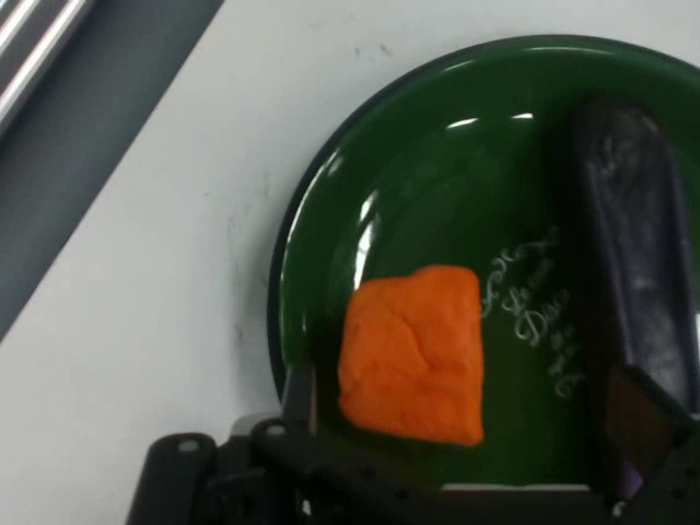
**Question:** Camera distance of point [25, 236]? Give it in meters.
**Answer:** 0.298 meters

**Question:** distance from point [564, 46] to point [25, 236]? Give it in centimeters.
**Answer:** 24.7 centimeters

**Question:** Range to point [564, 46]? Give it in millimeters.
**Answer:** 274 millimeters

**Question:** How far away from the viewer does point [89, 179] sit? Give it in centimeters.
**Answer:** 30.3 centimeters

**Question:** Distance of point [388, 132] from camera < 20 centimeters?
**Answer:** no

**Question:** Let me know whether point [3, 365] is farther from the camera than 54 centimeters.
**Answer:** no

